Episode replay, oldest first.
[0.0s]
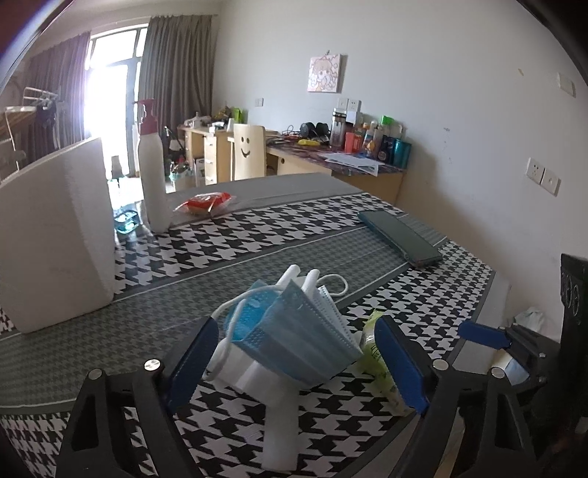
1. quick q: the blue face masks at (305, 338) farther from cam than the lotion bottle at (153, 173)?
No
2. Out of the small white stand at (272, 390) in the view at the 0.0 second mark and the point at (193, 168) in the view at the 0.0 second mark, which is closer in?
small white stand at (272, 390) in the view at the 0.0 second mark
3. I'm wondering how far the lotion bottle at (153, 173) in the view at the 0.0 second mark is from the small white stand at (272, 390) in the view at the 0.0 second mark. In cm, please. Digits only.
28.4
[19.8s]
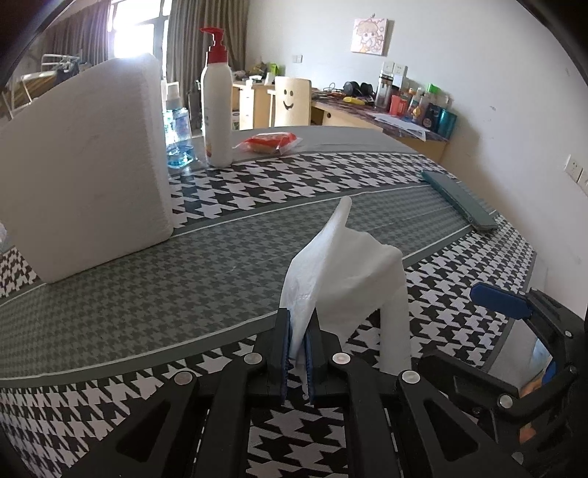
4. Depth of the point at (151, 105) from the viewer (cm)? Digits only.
10.4
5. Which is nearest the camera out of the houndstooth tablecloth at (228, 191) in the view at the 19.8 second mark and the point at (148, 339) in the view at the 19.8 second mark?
point at (148, 339) in the view at the 19.8 second mark
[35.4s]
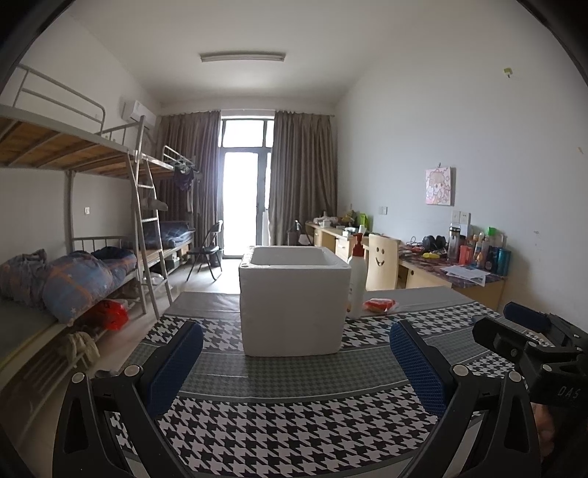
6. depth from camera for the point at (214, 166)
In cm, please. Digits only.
334.9
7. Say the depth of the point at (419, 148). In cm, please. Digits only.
157.7
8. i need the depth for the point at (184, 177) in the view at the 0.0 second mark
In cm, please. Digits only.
206.4
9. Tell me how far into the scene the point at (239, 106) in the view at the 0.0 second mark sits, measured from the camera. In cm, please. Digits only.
208.4
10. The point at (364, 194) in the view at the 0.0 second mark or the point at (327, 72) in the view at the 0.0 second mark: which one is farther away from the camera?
point at (327, 72) in the view at the 0.0 second mark
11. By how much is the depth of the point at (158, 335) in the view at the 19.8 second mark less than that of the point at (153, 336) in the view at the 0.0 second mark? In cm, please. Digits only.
4.0
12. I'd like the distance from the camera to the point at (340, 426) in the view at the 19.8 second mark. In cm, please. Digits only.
9.7
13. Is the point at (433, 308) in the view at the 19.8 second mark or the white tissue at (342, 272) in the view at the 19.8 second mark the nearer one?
white tissue at (342, 272) in the view at the 19.8 second mark
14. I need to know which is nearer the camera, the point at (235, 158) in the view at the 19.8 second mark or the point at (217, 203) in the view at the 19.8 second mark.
point at (217, 203) in the view at the 19.8 second mark
